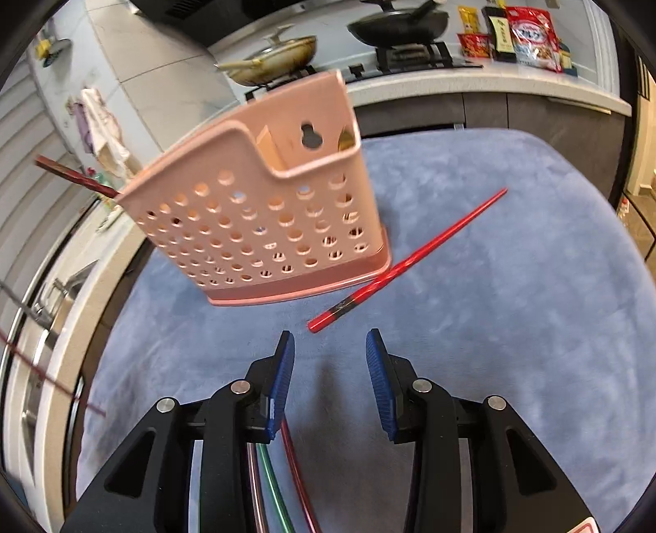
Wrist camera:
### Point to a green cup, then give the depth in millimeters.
I don't see a green cup.

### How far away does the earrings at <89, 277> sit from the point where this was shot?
I can't tell, because I don't see any earrings.

### Depth of the bright red chopstick at <405, 262> from the viewer?
195 millimetres

